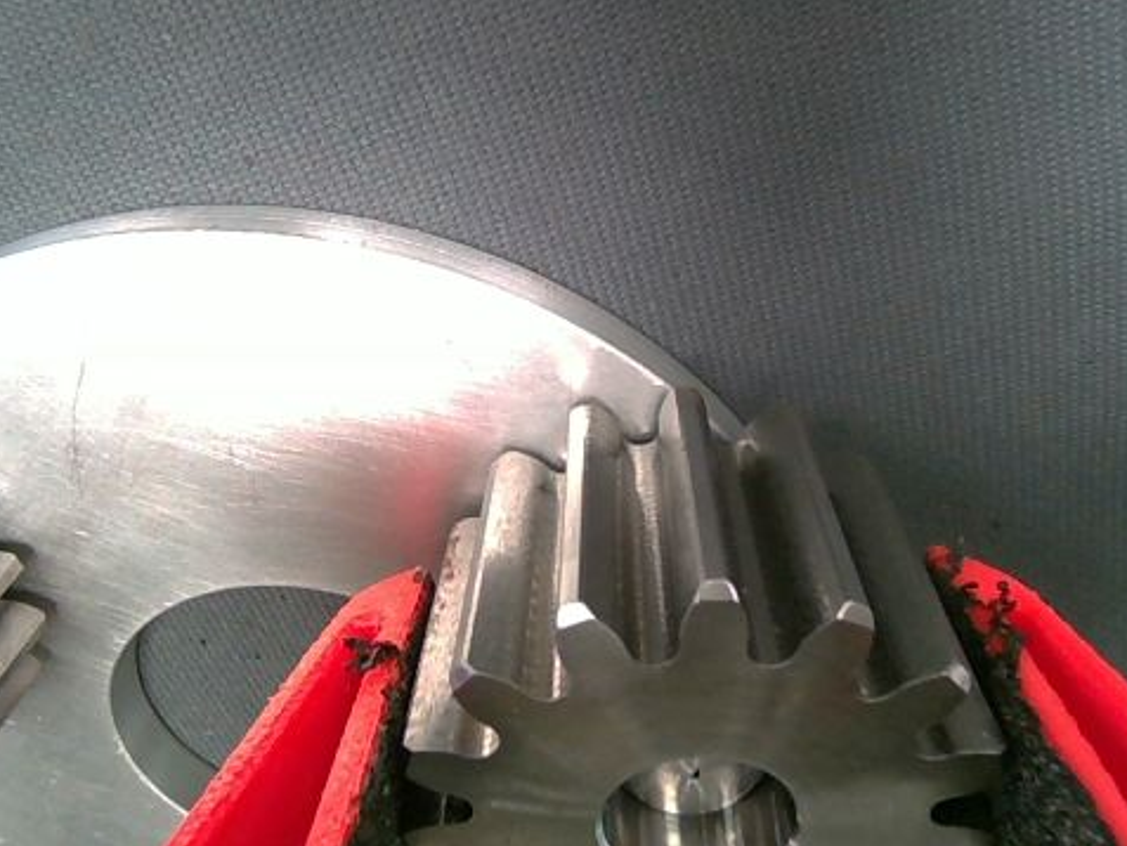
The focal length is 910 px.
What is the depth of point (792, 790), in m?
0.07
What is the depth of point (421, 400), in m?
0.09
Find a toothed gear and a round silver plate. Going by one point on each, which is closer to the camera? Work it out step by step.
Toothed gear: at (698, 705), depth ≈ 6.8 cm
Round silver plate: at (190, 402), depth ≈ 8.8 cm
Depths: 6.8 < 8.8
Closer to the camera: toothed gear
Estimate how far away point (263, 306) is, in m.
0.08
